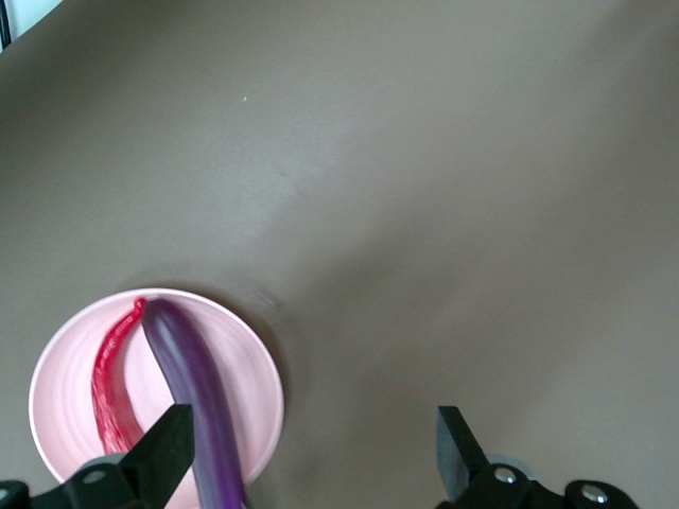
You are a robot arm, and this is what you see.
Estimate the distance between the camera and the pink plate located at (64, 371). About 33.9 cm
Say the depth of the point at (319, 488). About 38.6 cm
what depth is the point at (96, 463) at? About 10.6 cm
